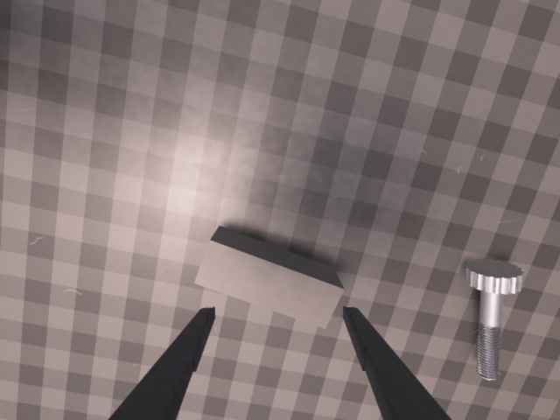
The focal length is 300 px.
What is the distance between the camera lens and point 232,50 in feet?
0.73

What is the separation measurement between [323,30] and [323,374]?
0.29 metres

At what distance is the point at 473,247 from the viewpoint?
0.26m

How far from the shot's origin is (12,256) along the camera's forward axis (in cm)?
25.1

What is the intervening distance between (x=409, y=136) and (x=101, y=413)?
1.216 feet

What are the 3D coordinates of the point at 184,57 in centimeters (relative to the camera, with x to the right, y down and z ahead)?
(-7.0, -11.2, 22.3)

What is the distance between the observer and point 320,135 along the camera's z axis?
23.7cm

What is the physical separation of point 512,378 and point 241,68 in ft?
1.22

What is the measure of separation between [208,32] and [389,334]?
29.0 cm

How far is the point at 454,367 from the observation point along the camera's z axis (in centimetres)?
28.6

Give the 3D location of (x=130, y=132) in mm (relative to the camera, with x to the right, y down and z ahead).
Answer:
(-114, -59, 233)

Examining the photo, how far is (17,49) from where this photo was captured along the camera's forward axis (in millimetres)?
218

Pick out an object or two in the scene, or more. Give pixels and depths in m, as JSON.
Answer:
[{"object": "bolt", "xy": [491, 307], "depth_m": 0.245}, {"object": "block", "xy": [269, 277], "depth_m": 0.220}]

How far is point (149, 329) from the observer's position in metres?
0.27

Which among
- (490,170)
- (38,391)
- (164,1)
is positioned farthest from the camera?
(38,391)

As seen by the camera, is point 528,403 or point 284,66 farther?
point 528,403

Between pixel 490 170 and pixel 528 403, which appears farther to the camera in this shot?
pixel 528 403

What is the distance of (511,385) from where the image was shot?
0.29 meters
